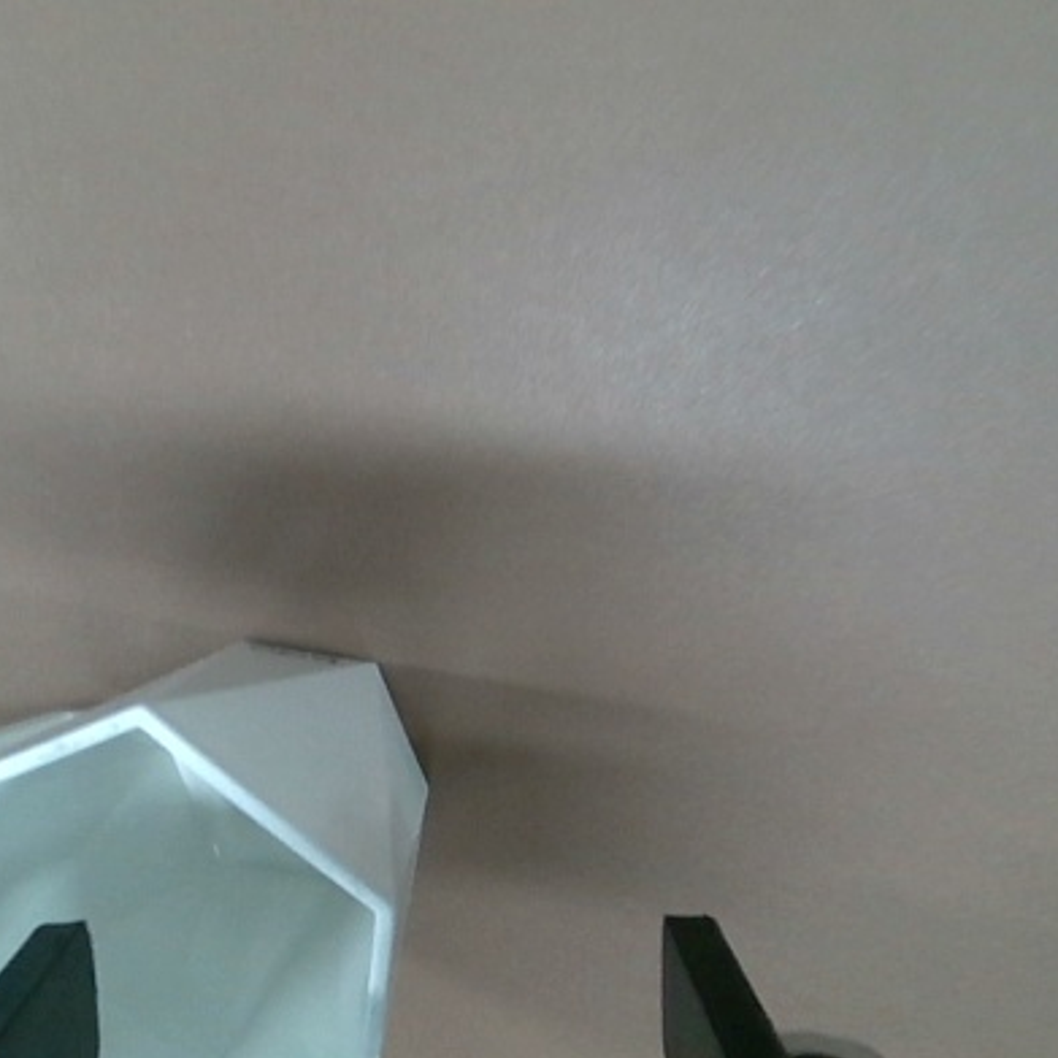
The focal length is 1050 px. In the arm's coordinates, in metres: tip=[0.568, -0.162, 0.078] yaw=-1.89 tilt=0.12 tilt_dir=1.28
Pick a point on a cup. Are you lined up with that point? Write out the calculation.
Cup: at (117, 937)
Where the gripper would land: (379, 945)
Gap right in the image: about -0.053 m
Gap up in the image: about -0.013 m
Image right, in the arm's axes = (cos(yaw), sin(yaw)) = (cos(-1.89), sin(-1.89)) = (-0.314, -0.949)
Image up, in the arm's axes = (-sin(yaw), cos(yaw)) = (0.949, -0.314)
Move = gap right * image right + gap up * image up = -0.053 * (-0.314, -0.949) + (-0.013) * (0.949, -0.314) = (0.004, 0.054) m
New position = tip + move = (0.568, -0.162) + (0.004, 0.054) = (0.572, -0.108) m
Length of the move = sqrt(0.004^2 + 0.054^2) = 0.054 m
Lined up (within 0.02 m)? 0.054 >= 0.02, so no
